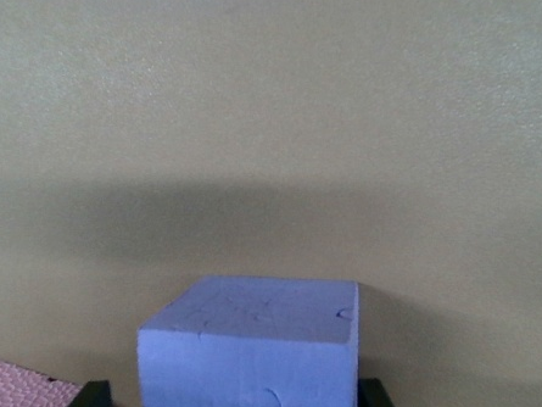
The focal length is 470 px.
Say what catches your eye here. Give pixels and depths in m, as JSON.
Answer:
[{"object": "block", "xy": [246, 389], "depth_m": 0.124}]

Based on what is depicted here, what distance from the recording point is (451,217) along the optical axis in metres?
0.164

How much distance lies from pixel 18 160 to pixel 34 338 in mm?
79

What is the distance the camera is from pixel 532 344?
0.535ft

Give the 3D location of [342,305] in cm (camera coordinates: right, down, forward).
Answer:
(2.3, 3.2, 14.9)

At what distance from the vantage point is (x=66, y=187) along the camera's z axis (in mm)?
195

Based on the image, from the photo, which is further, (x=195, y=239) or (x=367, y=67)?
(x=195, y=239)

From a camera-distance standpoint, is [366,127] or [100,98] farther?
[100,98]

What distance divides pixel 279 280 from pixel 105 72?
4.18 inches

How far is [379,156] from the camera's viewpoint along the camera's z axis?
0.167 metres

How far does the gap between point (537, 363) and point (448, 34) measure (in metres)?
0.118

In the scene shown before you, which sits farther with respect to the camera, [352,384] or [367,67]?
[367,67]

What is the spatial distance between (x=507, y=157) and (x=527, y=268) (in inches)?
1.53

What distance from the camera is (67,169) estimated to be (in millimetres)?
194

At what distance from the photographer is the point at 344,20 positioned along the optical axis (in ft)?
0.541

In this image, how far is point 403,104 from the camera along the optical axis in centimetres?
16.4

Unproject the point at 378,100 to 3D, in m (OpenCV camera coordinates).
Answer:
(0.037, -0.036, 0.165)

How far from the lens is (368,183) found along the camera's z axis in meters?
0.169
